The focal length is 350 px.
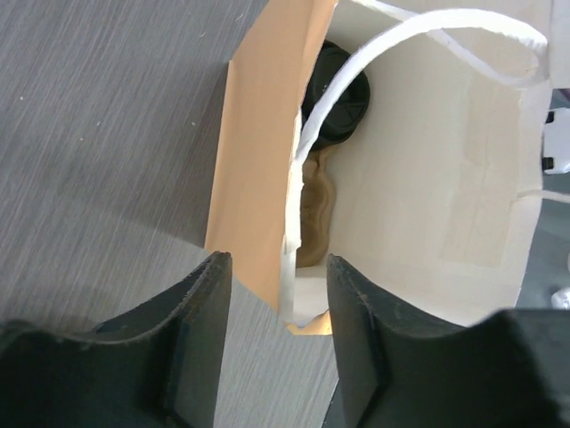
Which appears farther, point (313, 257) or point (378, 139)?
point (313, 257)

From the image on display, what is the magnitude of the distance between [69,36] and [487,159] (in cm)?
37.5

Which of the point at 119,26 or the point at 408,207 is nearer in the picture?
the point at 408,207

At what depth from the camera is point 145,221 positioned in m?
0.358

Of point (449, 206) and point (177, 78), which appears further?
point (177, 78)

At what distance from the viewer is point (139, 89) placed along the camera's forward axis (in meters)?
0.352

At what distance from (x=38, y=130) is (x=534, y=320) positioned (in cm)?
39.2

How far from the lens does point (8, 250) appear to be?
12.37 inches

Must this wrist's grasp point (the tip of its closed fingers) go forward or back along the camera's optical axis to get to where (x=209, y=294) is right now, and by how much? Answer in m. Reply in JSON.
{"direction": "back", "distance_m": 0.046}

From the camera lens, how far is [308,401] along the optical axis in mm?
440

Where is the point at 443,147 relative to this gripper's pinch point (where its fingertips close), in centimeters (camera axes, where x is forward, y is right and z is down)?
(10.9, 12.0, -6.9)

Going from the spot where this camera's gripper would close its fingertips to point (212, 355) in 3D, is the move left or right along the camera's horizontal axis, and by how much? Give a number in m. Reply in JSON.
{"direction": "left", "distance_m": 0.020}

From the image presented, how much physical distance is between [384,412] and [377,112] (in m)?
0.284

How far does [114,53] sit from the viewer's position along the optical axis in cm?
34.1

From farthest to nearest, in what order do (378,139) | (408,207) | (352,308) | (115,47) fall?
(115,47) → (378,139) → (408,207) → (352,308)

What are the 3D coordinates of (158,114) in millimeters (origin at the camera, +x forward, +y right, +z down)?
(359, -131, -104)

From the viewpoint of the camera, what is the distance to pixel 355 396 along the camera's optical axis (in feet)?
0.300

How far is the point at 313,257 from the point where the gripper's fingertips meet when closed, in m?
0.222

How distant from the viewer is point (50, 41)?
321 mm

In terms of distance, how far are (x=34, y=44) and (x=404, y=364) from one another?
403 millimetres

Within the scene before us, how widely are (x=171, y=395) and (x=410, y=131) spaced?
27.0 centimetres

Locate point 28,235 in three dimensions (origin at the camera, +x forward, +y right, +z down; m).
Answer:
(0.320, -0.238, 0.018)

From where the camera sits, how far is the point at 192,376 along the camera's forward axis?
0.283 ft

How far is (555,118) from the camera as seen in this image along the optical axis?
1.153ft

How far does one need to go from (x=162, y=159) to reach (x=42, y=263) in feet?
0.490

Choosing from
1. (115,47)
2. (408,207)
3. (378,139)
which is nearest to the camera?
(408,207)

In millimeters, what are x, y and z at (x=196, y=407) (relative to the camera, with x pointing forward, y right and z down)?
(89, -23, 49)
